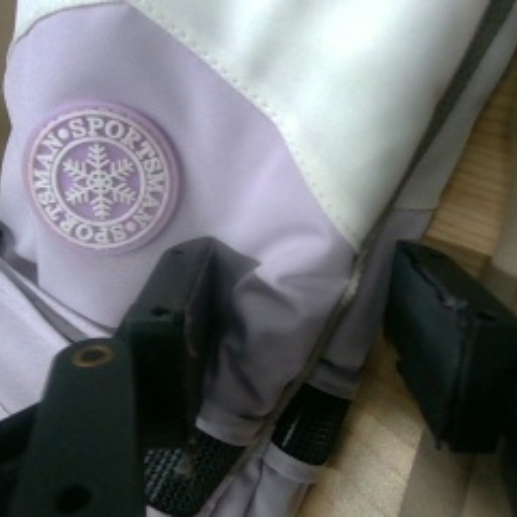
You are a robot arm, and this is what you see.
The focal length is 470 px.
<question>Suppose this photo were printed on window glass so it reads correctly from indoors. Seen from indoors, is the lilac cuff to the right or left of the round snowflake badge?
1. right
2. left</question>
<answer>1</answer>
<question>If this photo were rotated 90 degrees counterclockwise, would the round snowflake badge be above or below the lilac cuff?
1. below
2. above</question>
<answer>1</answer>
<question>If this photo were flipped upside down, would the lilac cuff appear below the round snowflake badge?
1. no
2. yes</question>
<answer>1</answer>
